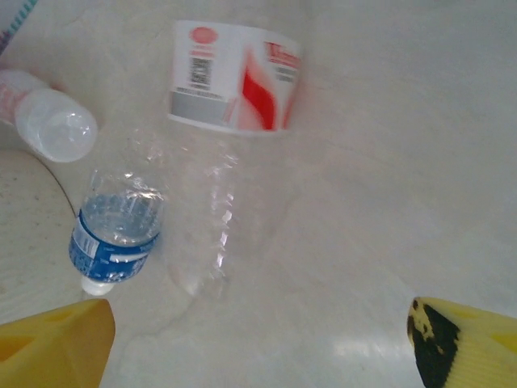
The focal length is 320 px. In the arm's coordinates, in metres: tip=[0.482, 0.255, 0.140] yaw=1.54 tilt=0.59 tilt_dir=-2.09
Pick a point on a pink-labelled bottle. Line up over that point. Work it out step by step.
Pink-labelled bottle: pixel (44, 122)
Spot straight below the gripper: (358, 218)
Error right in the picture ~ -0.234 m
Error up in the picture ~ 0.064 m
Picture right, in the arm's axes = (cos(yaw), sin(yaw)) = (cos(1.54), sin(1.54)) = (0.031, 1.000)
Picture up, in the arm's axes = (-sin(yaw), cos(yaw)) = (-1.000, 0.031)
Move = error right * picture right + error up * picture up = -0.234 * (0.031, 1.000) + 0.064 * (-1.000, 0.031) = (-0.071, -0.232) m
New position = tip + move = (0.482, 0.255) + (-0.071, -0.232) = (0.411, 0.023) m
Length of the move = sqrt((-0.071)**2 + (-0.232)**2) = 0.243 m
Lined up before moving (within 0.02 m)? 0.243 >= 0.02, so no
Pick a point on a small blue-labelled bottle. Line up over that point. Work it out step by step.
Small blue-labelled bottle: pixel (113, 238)
Spot straight below the gripper: (358, 218)
Error right in the picture ~ -0.168 m
Error up in the picture ~ -0.024 m
Picture right, in the arm's axes = (cos(yaw), sin(yaw)) = (cos(1.54), sin(1.54)) = (0.031, 1.000)
Picture up, in the arm's axes = (-sin(yaw), cos(yaw)) = (-1.000, 0.031)
Move = error right * picture right + error up * picture up = -0.168 * (0.031, 1.000) + (-0.024) * (-1.000, 0.031) = (0.019, -0.169) m
New position = tip + move = (0.482, 0.255) + (0.019, -0.169) = (0.501, 0.086) m
Length of the move = sqrt(0.019**2 + (-0.169)**2) = 0.170 m
Lined up before moving (within 0.02 m)? 0.170 >= 0.02, so no
